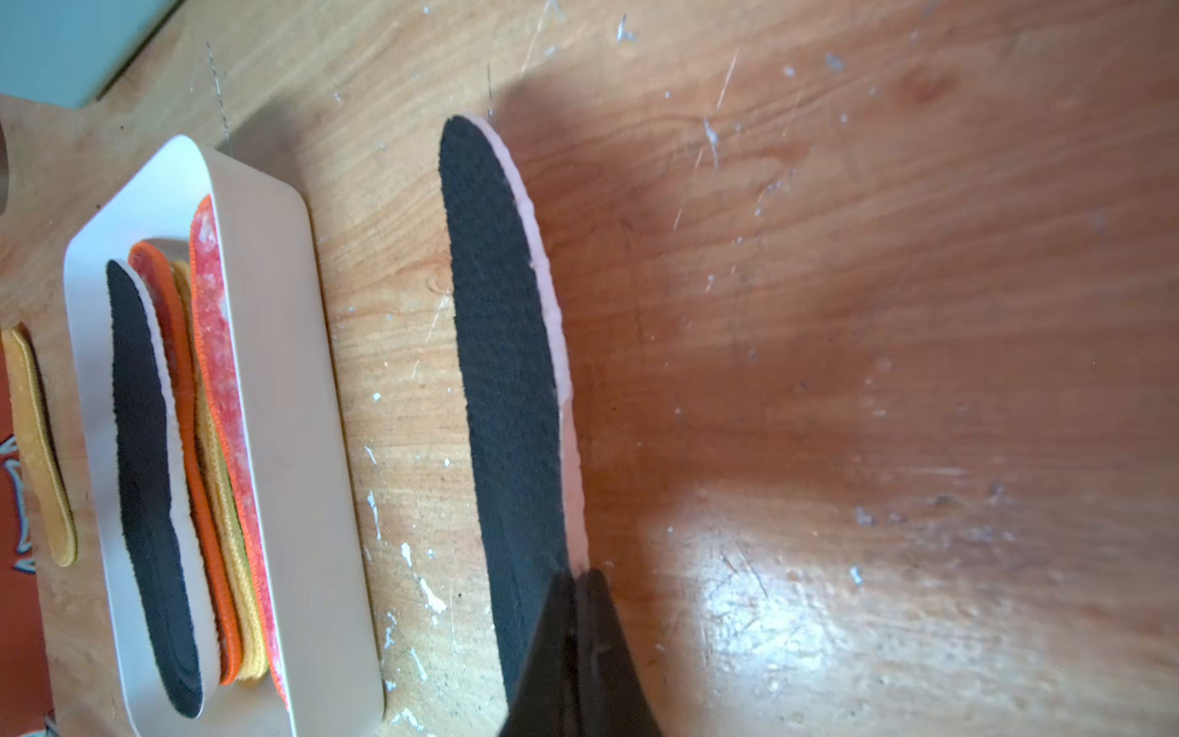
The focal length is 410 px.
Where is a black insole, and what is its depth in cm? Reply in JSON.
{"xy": [141, 413], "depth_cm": 23.5}
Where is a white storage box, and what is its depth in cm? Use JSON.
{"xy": [264, 228], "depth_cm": 17.8}
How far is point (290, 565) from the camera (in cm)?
16.7
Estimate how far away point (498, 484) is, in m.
0.14
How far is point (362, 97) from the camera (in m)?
0.18
